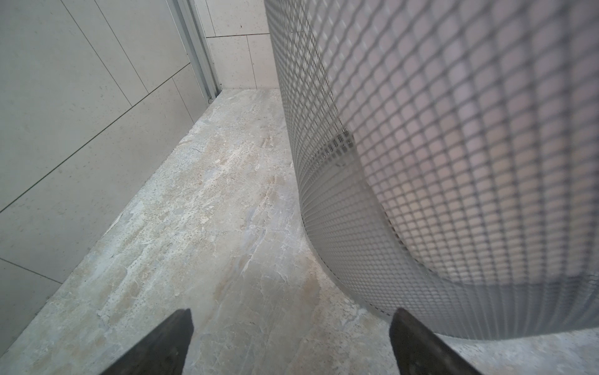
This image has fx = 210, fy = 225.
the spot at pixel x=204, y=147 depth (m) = 0.299
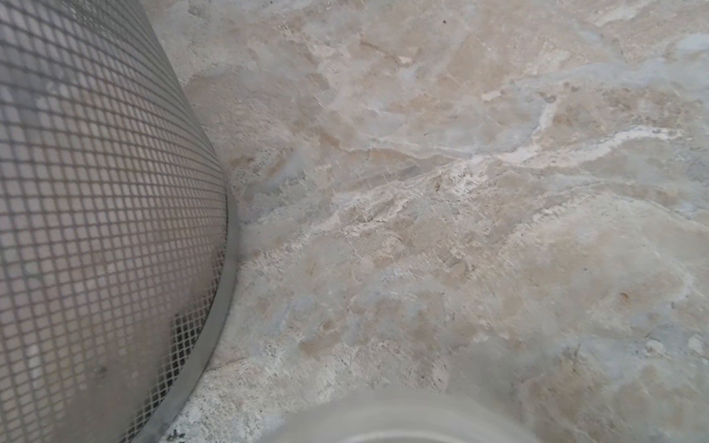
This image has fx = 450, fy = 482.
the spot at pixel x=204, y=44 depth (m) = 0.293
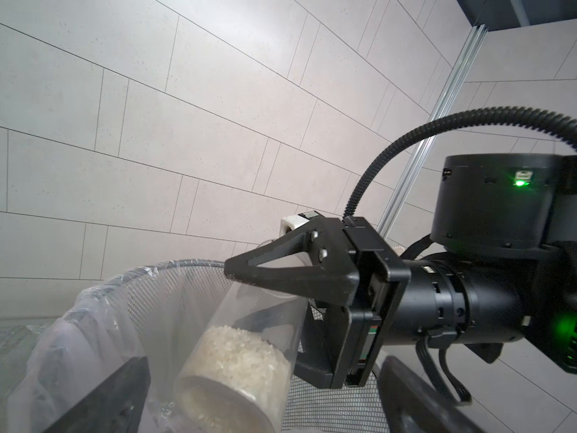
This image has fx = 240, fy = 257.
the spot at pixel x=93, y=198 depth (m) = 0.433
